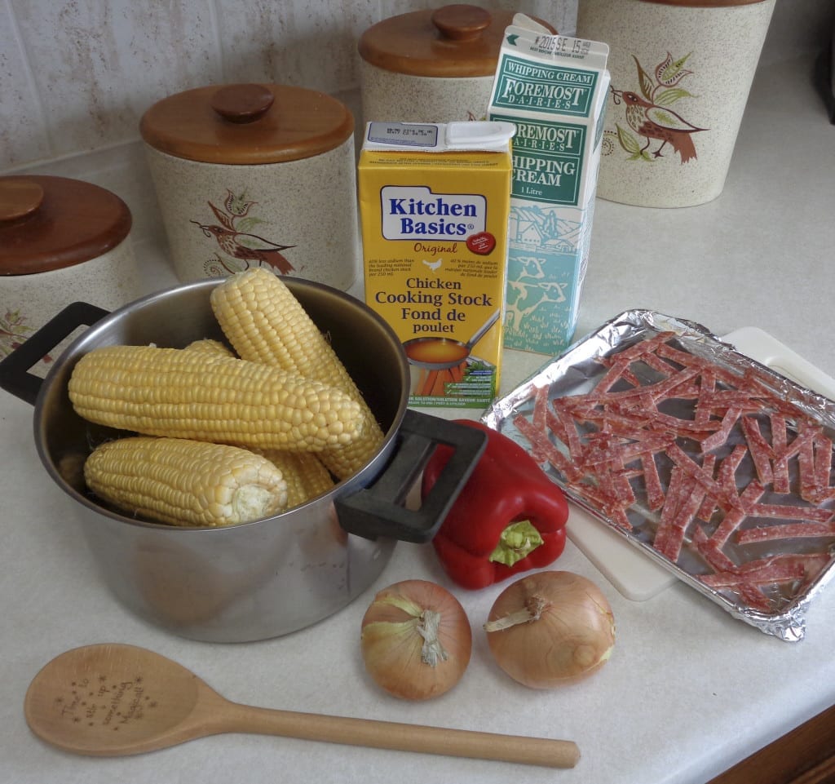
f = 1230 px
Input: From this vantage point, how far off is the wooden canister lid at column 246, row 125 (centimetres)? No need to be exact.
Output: 86
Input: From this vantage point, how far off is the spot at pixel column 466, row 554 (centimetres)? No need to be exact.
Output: 74
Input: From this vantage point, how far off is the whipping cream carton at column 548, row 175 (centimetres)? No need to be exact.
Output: 82
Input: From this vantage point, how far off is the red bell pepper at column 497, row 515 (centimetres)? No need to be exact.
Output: 73
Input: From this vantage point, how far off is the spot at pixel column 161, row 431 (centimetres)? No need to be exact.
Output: 74
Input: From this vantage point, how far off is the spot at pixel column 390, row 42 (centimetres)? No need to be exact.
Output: 92
